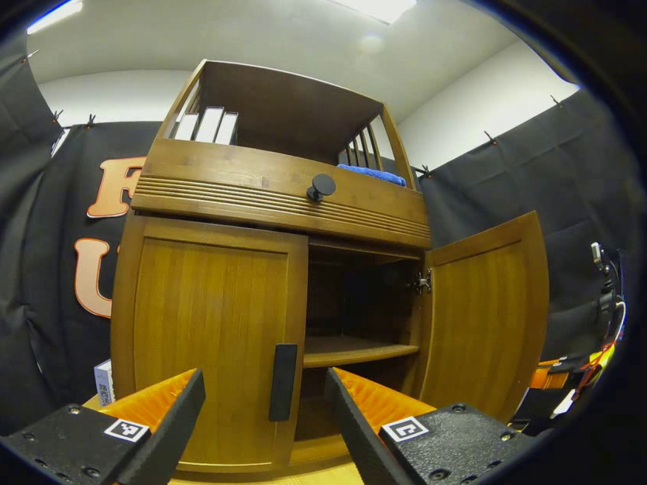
### dist the tall wooden shoe cabinet at (x=277, y=193) to point (x=309, y=125) in cm? Reply in plain English.
The 3D distance between the tall wooden shoe cabinet at (x=277, y=193) and point (x=309, y=125) comes to 58.8 centimeters.

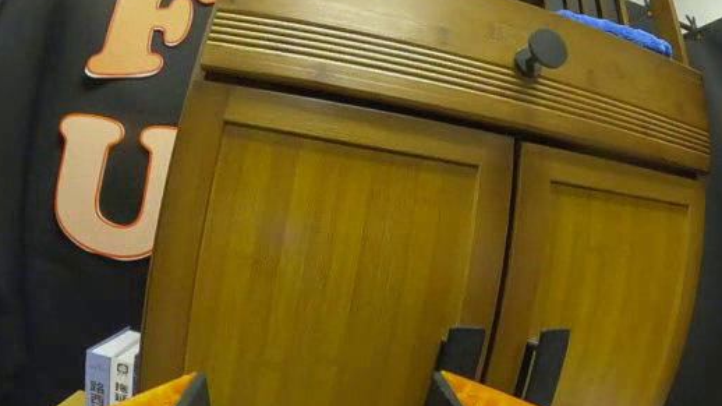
### dist the small white box at (x=103, y=367) to point (x=469, y=389) in cm? Reply in plain English.
The 3D distance between the small white box at (x=103, y=367) and point (x=469, y=389) comes to 51.0 centimeters.

